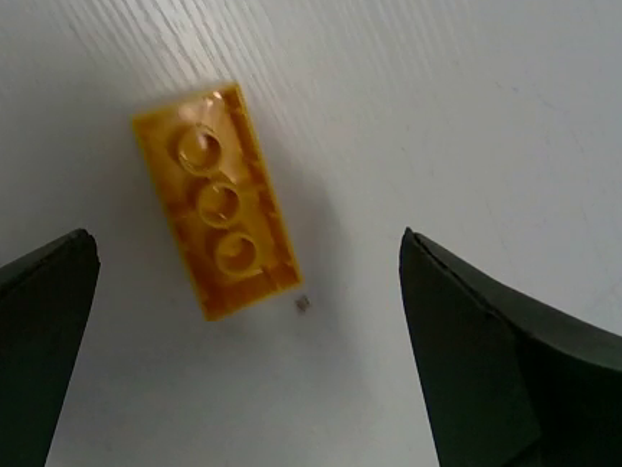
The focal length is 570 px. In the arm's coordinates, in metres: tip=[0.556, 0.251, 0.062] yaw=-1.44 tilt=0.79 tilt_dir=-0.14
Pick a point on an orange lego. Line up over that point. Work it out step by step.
Orange lego: at (199, 141)
Spot straight below the gripper: (237, 231)
Error right in the image ≈ -0.010 m
Error up in the image ≈ 0.025 m
Image right, in the arm's axes = (cos(yaw), sin(yaw)) = (cos(-1.44), sin(-1.44)) = (0.130, -0.991)
Image up, in the arm's axes = (-sin(yaw), cos(yaw)) = (0.991, 0.130)
Move = error right · image right + error up · image up = -0.010 · (0.130, -0.991) + 0.025 · (0.991, 0.130) = (0.023, 0.013) m
Target = tip + move = (0.556, 0.251) + (0.023, 0.013) = (0.579, 0.264) m
Distance to move = √(0.023² + 0.013²) = 0.026 m
Lined up before the move (within 0.02 m)? 0.026 ≥ 0.02, so no
